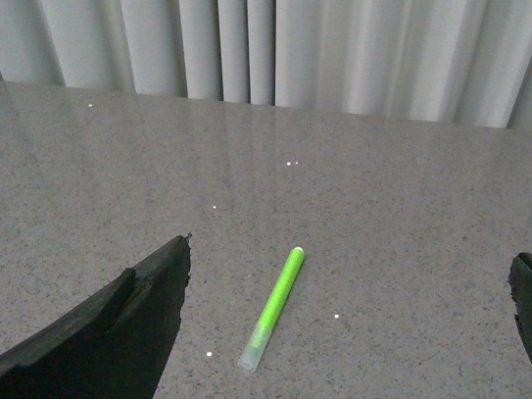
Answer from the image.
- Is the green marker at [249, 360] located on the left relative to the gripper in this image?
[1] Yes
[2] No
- 1
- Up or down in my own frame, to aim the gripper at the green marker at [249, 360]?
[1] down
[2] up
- 1
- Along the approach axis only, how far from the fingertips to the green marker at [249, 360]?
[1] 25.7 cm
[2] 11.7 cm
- 2
